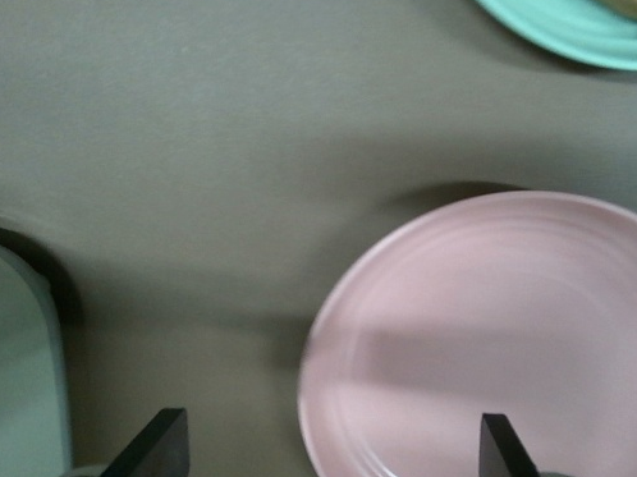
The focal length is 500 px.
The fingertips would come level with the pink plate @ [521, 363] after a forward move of 0.08 meters.
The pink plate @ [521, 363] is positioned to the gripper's right.
